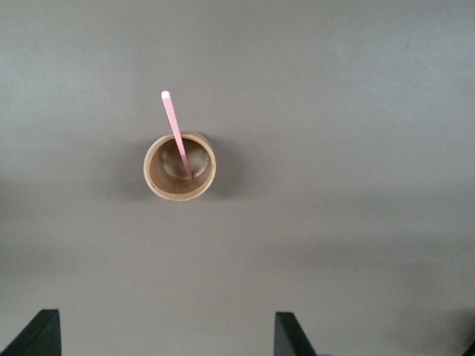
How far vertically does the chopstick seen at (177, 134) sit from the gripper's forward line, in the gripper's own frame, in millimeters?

up 89

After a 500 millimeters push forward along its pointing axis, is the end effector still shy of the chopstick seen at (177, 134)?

no

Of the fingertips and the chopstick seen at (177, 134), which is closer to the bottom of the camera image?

the fingertips

